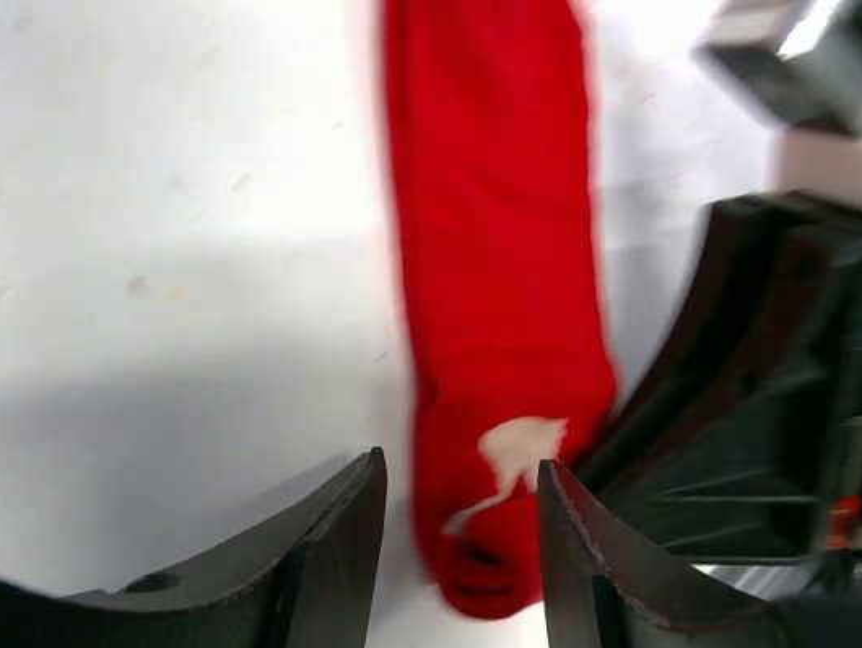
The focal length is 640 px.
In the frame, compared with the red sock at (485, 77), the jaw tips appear lower.
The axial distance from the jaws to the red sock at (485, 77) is 11 cm.
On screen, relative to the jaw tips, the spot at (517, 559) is lower.
